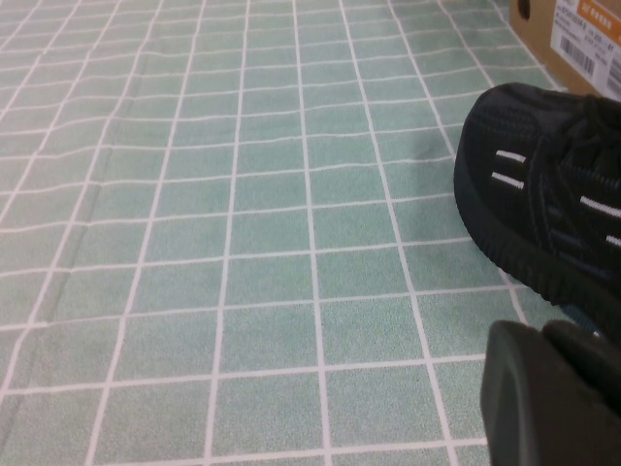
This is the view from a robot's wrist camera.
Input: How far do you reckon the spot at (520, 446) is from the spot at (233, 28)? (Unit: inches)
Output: 21.9 inches
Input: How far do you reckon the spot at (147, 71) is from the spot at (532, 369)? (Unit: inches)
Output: 19.0 inches
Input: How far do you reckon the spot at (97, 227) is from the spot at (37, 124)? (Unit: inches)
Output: 5.9 inches
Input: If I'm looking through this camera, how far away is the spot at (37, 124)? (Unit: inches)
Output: 17.7 inches
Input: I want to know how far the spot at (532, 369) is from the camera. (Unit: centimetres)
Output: 8.5 centimetres
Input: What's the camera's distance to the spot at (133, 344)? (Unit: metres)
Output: 0.281 metres
